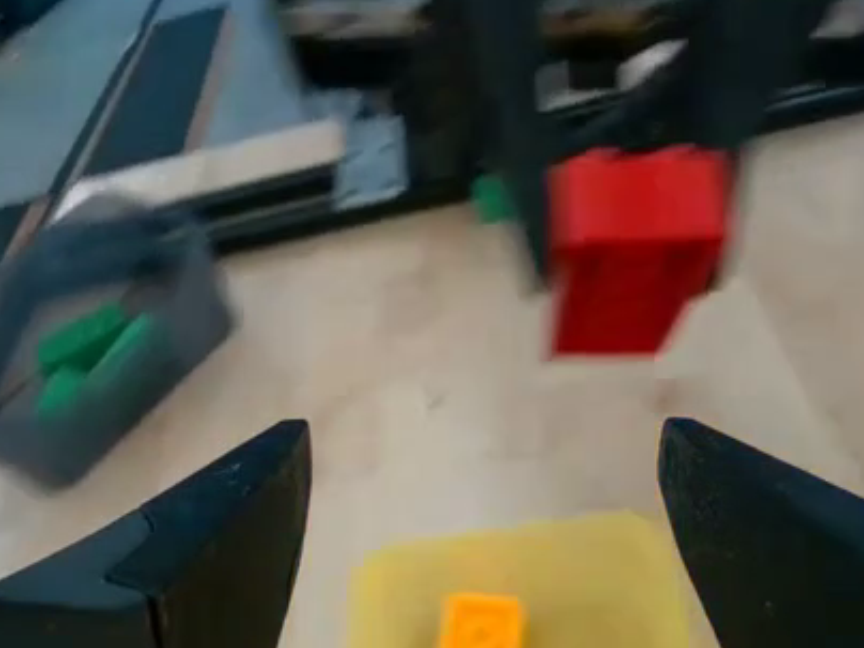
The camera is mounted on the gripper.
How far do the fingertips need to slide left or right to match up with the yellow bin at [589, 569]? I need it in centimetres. Right by 6.1 centimetres.
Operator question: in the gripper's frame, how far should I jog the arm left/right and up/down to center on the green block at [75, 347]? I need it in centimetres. Left by 25.0 centimetres and down by 11.1 centimetres.
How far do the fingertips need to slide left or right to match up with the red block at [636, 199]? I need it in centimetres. Right by 3.2 centimetres.
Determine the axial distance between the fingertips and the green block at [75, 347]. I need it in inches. 13.8 inches.
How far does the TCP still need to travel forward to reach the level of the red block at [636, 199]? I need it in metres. 0.041 metres.
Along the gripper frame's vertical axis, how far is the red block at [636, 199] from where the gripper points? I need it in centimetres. Up by 3.5 centimetres.
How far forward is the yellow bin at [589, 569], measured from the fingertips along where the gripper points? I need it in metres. 0.145 metres.
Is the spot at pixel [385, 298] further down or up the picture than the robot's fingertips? Up.
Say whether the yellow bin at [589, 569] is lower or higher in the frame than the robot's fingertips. Lower.
